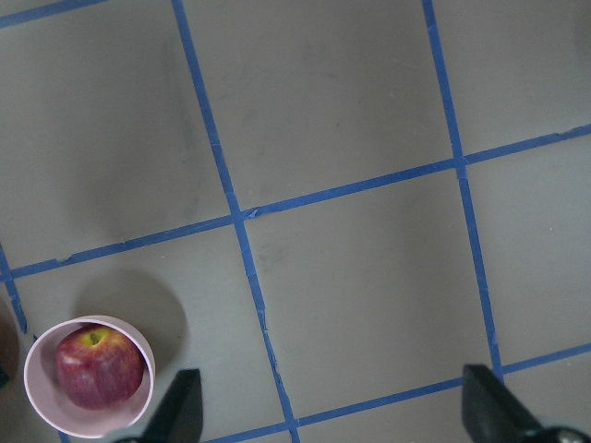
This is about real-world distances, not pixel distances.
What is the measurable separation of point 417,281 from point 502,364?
5.49 inches

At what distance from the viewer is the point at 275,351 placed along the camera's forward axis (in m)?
0.461

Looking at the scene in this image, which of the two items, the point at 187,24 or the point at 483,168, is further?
the point at 483,168

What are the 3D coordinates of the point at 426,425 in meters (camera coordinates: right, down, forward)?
(0.145, 0.228, 0.482)

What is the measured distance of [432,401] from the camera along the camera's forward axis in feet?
1.566

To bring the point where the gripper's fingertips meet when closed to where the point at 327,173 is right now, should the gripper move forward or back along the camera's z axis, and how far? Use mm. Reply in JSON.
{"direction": "forward", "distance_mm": 274}

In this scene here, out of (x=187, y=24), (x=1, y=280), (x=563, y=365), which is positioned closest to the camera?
(x=187, y=24)

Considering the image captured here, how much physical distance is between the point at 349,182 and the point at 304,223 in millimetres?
63

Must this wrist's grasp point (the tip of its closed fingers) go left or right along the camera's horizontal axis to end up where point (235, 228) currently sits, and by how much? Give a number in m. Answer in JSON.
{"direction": "left", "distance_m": 0.075}

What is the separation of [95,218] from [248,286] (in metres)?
0.169

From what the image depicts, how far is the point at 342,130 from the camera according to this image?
42.9cm

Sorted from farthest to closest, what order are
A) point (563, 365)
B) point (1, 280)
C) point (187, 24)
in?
point (563, 365), point (1, 280), point (187, 24)

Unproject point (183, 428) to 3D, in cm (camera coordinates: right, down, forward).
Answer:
(-3.2, 5.9, 12.2)

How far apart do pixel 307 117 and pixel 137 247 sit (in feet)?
0.714

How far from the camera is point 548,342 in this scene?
0.474 m

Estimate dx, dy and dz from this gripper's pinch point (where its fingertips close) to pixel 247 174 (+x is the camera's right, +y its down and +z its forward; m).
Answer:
(-0.061, -0.106, 0.272)

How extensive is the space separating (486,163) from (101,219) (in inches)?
15.60

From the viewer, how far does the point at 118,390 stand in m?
0.389

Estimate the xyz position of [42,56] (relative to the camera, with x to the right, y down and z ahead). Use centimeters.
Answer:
(-24.2, -15.9, 40.7)

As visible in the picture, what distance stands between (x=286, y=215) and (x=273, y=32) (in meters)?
0.178

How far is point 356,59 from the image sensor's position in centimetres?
42.0

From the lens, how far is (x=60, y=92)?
41.2 centimetres

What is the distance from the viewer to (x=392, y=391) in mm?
473

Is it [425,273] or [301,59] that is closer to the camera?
[301,59]

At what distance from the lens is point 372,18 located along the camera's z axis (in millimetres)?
415

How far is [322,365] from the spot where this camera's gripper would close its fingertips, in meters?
0.320

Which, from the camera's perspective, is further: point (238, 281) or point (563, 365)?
point (563, 365)
